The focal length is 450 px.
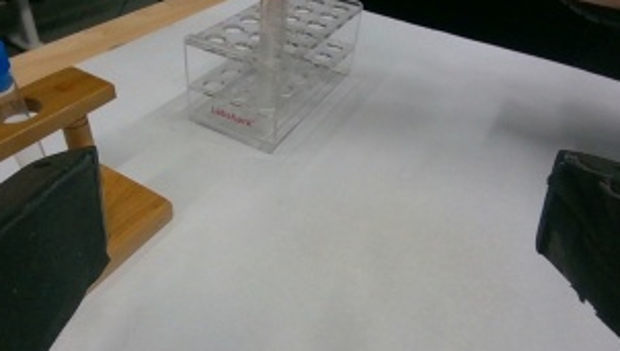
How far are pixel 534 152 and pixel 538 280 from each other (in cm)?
13.6

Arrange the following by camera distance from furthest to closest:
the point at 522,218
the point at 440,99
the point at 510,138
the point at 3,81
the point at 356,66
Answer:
the point at 356,66 → the point at 440,99 → the point at 510,138 → the point at 522,218 → the point at 3,81

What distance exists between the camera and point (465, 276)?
27.1cm

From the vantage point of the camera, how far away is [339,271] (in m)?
0.263

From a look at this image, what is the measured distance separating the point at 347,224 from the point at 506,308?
3.92 inches

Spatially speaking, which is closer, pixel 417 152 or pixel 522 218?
pixel 522 218

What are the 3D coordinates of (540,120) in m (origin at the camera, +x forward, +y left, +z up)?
(0.414, -0.208, 0.051)

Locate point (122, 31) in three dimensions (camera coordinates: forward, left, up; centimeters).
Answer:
(51.6, 22.8, 17.4)

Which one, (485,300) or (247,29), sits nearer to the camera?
(485,300)

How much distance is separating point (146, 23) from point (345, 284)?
44.1cm

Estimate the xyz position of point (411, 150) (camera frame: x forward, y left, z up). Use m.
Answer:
(0.359, -0.080, 0.020)

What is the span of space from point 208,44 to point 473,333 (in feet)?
0.800

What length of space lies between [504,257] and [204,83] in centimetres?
24.7

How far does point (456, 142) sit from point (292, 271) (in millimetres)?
192

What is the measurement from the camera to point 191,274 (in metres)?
0.249

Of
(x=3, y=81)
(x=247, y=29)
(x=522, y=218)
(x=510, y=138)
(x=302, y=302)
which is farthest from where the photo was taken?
(x=510, y=138)

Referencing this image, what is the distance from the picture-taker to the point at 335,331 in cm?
23.4

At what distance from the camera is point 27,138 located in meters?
0.197

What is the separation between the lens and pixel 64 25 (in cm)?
181.3

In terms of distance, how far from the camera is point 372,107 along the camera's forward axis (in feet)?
1.325

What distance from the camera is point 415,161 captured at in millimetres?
351

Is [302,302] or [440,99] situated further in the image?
[440,99]

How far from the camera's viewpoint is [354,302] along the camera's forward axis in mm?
249
